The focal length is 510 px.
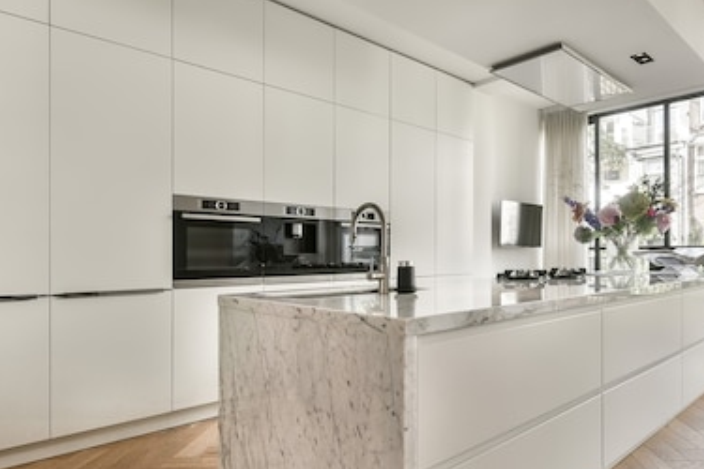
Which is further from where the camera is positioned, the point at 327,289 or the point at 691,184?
the point at 691,184

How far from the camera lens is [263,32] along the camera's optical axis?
11.1ft

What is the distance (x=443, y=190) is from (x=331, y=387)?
3.39 meters

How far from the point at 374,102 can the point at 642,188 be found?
80.5 inches

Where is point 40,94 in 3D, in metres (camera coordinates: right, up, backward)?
(-1.39, 0.63, -2.62)

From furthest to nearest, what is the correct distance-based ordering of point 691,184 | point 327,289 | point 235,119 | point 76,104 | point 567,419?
point 691,184, point 235,119, point 76,104, point 327,289, point 567,419

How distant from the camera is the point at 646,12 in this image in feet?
7.75

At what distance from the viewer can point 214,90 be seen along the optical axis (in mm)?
3158

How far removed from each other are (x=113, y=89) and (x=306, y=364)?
2057 mm

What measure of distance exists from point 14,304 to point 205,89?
144 cm

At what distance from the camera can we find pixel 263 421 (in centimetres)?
163

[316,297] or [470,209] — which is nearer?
[316,297]

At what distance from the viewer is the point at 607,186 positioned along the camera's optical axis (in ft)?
17.9

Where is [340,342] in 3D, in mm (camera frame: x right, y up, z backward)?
(-21, -272, -1302)

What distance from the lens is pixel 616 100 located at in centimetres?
499

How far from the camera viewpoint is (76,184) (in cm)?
269

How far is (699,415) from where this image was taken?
8.76 ft

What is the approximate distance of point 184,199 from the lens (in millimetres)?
3018

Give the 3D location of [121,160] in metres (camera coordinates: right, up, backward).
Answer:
(-1.13, 0.37, -2.82)

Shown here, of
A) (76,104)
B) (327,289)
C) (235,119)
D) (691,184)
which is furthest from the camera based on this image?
(691,184)

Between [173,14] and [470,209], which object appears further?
[470,209]

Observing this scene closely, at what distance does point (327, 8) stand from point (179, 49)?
1.03 metres

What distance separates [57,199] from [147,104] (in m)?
0.66
